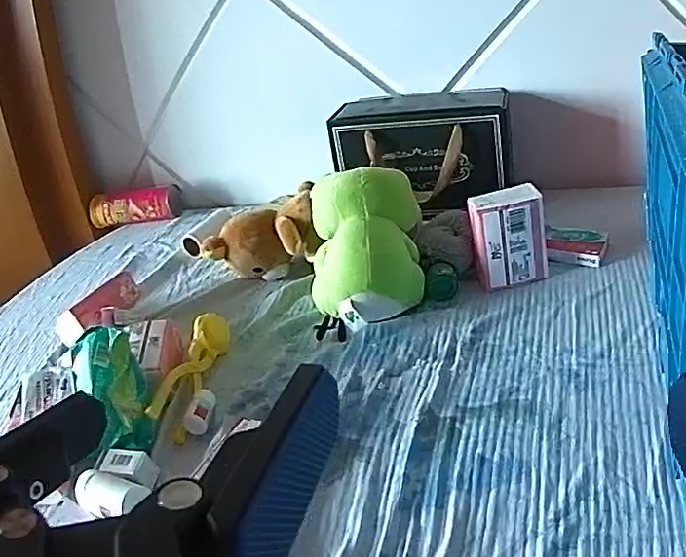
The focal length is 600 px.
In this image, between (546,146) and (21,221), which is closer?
(546,146)

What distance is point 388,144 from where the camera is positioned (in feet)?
2.962

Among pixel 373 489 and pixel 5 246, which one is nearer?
pixel 373 489

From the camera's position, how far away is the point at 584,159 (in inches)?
37.55

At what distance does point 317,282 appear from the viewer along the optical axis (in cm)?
75.1

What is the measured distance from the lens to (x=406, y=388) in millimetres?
628

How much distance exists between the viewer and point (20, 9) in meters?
0.991

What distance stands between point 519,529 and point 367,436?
18.4 centimetres

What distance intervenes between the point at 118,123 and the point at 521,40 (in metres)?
0.830

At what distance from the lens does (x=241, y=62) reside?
1.043 metres

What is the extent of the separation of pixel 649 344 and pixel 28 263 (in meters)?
1.265

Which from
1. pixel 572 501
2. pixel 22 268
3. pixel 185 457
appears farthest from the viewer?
pixel 22 268

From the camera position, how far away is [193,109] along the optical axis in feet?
3.679

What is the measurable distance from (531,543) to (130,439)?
40.8 centimetres

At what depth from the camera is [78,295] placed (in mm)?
978

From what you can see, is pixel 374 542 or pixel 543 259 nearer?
pixel 374 542

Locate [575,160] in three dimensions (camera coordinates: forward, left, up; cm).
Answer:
(95.9, -39.5, 20.3)

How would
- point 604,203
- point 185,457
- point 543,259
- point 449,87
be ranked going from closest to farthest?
point 185,457
point 543,259
point 604,203
point 449,87

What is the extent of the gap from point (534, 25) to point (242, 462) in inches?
36.99

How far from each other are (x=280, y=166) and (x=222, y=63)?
0.735 feet

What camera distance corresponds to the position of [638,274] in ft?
2.308

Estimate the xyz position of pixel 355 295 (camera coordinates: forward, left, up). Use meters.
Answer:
(0.697, -0.014, -0.020)

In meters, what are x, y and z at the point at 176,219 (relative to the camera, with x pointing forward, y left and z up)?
(1.175, 0.338, 0.110)
